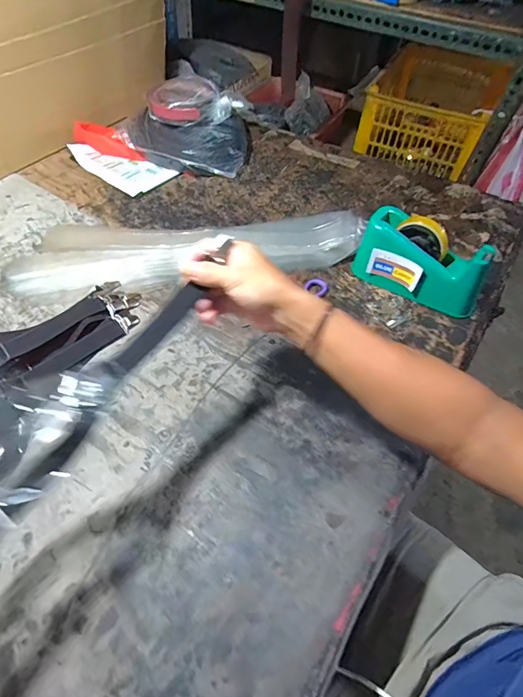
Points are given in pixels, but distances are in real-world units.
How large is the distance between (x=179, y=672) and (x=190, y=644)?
2.2 cm

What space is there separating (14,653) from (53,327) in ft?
1.247

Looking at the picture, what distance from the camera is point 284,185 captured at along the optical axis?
32.91 inches

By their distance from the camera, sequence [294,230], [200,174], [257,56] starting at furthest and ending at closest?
[257,56] > [200,174] > [294,230]

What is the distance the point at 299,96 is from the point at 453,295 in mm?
939

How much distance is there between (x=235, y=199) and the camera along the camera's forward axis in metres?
0.813

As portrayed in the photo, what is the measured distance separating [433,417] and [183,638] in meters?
0.320

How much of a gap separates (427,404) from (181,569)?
12.04 inches

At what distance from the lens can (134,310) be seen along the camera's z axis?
621 millimetres

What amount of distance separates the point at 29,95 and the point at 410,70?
969mm

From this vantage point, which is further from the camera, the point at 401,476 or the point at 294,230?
the point at 294,230

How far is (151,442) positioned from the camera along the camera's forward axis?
0.496 m

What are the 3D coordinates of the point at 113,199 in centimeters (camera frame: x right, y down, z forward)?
(-30.5, -30.7, 80.2)

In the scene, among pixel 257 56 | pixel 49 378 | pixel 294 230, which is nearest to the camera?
pixel 49 378

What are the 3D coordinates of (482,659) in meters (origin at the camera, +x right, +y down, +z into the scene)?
(0.238, 0.335, 0.418)

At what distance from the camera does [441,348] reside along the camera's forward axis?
0.585 meters

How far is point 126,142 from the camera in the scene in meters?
0.868

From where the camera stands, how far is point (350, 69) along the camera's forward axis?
1.704 m

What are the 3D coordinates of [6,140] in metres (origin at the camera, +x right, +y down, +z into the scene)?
(-0.630, -0.513, 0.961)

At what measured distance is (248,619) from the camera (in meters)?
0.389

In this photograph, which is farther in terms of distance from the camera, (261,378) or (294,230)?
(294,230)

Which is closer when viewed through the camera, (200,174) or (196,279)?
(196,279)

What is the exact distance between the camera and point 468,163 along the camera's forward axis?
0.840 m
